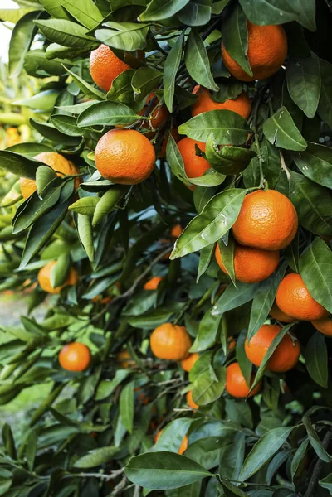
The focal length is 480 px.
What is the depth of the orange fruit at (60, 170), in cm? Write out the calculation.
Edge pixels: (19, 181), (77, 169)
Physical span ≈ 8.8 cm
Span in the image = √((77 - 19)² + (181 - 169)²) = 59 px
Distance = focal length · physical span / span in the image = 480 · 8.8 / 59 = 71.6 cm
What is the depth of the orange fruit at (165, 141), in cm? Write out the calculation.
Edge pixels: (178, 132), (158, 156)
Physical span ≈ 4.4 cm
Span in the image = √((178 - 158)² + (156 - 132)²) = 31 px
Distance = focal length · physical span / span in the image = 480 · 4.4 / 31 = 68.1 cm
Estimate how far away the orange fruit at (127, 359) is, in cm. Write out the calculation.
Edge pixels: (120, 351), (131, 367)
Physical span ≈ 5.6 cm
Span in the image = √((131 - 120)² + (367 - 351)²) = 19 px
Distance = focal length · physical span / span in the image = 480 · 5.6 / 19 = 141.5 cm
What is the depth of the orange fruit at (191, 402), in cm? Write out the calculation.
Edge pixels: (188, 391), (196, 410)
Physical span ≈ 4.4 cm
Span in the image = √((196 - 188)² + (410 - 391)²) = 21 px
Distance = focal length · physical span / span in the image = 480 · 4.4 / 21 = 100.6 cm
